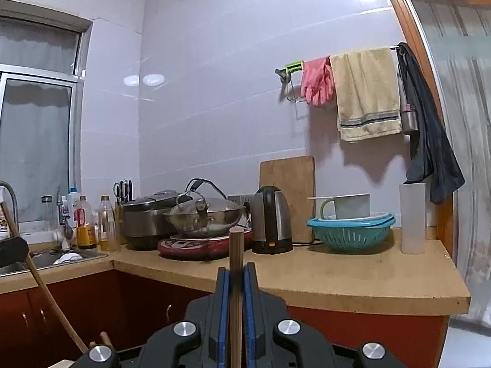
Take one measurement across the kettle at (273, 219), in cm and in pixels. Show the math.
Actual size: about 13.4 cm
Endpoints: (251, 220), (290, 219)
Size in the image = sqrt((290 - 251)^2 + (220 - 219)^2) = 39 px
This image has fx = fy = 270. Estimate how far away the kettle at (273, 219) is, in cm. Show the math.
Distance = focal length * actual size / size in the image = 270 * 13.4 / 39 = 92.8 cm
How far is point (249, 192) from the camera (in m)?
1.287
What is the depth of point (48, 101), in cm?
142.2
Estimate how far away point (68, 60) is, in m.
1.488
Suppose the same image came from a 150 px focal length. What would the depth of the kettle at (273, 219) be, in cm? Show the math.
Distance = focal length * actual size / size in the image = 150 * 13.4 / 39 = 51.5 cm
